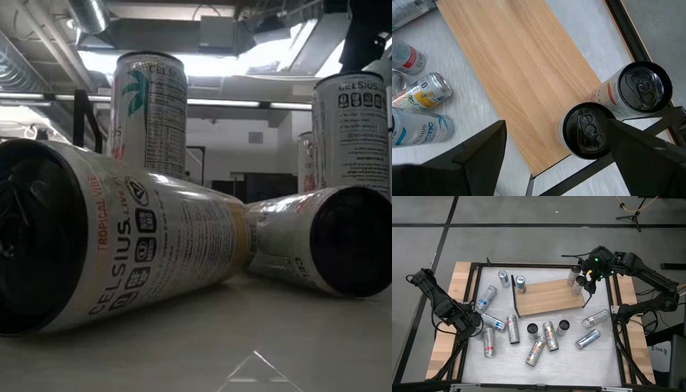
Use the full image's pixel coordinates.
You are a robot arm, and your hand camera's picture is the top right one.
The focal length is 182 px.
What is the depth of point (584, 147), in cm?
16.9
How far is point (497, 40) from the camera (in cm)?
35.8
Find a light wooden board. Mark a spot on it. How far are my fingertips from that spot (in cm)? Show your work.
Where the fingertips would meet: pixel (555, 131), depth ≈ 10.9 cm
Light wooden board: pixel (523, 72), depth ≈ 34.5 cm
Forward = object depth - fingertip depth = 34.5 - 10.9 = 23.6 cm
Right of the fingertips ≈ -3.8 cm
Down from the fingertips ≈ -7.1 cm
Total distance = sqrt(forward^2 + right^2 + down^2) = sqrt(23.6^2 + (-3.8)^2 + (-7.1)^2) = 24.9 cm
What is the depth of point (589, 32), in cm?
40.4
